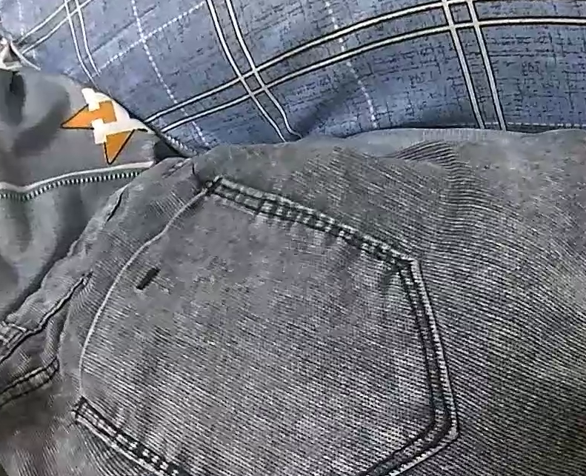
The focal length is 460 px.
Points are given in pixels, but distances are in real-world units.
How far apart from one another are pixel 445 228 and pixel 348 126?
0.196 m

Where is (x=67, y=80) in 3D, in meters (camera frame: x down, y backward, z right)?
(-0.167, -0.390, -0.213)

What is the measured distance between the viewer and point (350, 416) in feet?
0.398

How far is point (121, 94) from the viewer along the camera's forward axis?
0.389 m

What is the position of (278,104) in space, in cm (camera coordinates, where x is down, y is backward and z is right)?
(-10.3, -33.9, -1.0)

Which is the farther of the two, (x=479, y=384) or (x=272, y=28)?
(x=272, y=28)

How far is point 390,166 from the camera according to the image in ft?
0.568

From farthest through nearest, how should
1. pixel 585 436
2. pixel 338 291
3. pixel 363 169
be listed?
pixel 363 169 > pixel 338 291 > pixel 585 436

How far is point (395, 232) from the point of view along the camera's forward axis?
15.5 cm

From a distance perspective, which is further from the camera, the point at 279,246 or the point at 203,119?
the point at 203,119

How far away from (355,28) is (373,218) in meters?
0.173

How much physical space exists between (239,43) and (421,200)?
0.724 feet

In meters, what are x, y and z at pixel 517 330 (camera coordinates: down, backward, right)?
(0.024, -0.119, 0.065)

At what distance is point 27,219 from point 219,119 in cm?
17.5

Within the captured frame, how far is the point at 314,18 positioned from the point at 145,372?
245 mm

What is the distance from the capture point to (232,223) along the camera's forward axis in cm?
18.7

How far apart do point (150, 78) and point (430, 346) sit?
13.26 inches

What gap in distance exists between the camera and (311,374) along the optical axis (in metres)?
0.135

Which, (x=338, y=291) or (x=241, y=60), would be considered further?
(x=241, y=60)

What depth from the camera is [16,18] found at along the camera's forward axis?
393mm

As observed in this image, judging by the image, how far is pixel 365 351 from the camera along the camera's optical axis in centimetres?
13.3

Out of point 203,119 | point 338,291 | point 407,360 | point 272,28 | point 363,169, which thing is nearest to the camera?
point 407,360

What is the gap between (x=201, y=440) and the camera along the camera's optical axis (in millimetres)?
132
